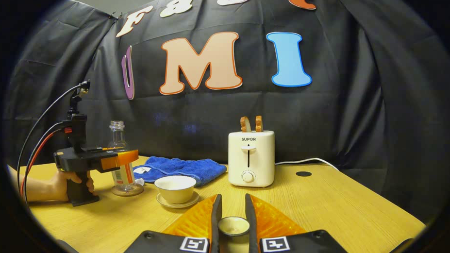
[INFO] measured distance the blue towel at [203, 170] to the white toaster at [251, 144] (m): 0.182
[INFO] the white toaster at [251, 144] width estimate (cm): 12.9
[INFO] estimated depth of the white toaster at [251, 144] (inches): 15.7
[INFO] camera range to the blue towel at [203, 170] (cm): 45.9
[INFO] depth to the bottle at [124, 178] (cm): 30.3
